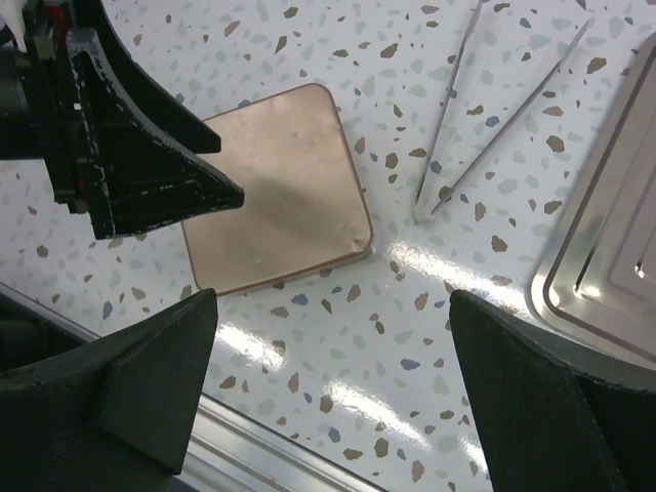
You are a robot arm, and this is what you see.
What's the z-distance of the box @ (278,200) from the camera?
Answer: Estimated at 39.5 cm.
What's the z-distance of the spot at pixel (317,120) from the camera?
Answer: Estimated at 39.9 cm.
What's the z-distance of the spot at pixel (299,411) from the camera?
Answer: Estimated at 42.6 cm.
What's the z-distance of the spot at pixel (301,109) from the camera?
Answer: Estimated at 40.3 cm.
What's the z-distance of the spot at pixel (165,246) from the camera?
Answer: Estimated at 48.0 cm.
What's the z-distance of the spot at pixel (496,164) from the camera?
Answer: Estimated at 43.8 cm.
